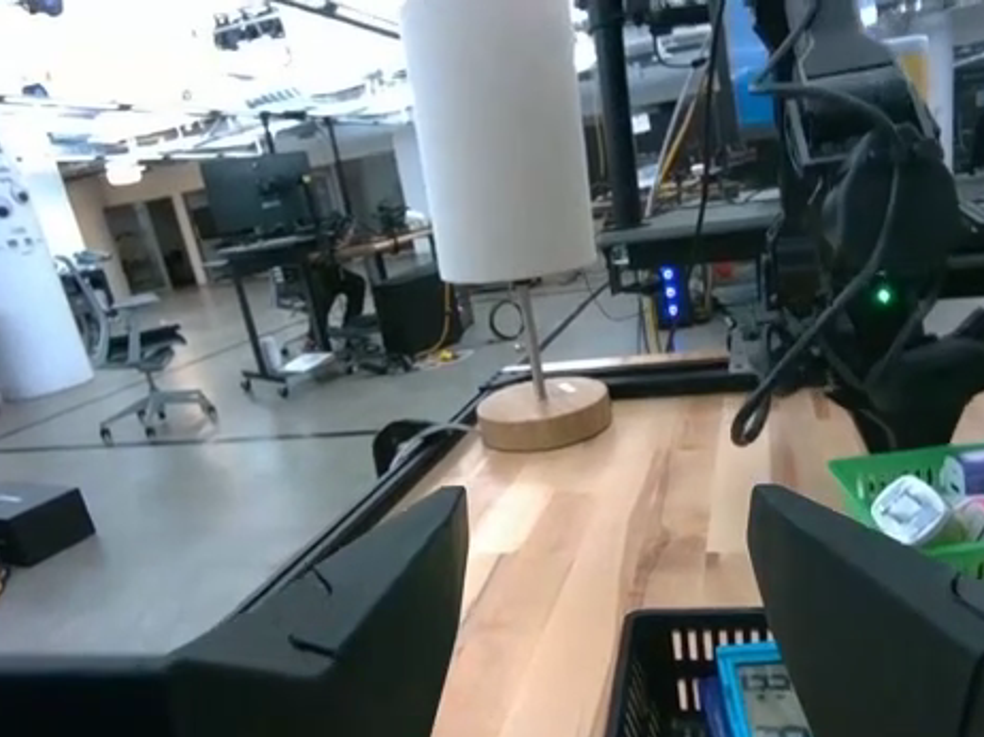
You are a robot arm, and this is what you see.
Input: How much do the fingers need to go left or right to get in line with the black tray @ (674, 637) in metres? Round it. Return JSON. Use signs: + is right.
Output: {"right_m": 0.05}
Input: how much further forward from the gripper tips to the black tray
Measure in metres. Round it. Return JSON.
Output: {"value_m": 0.16}
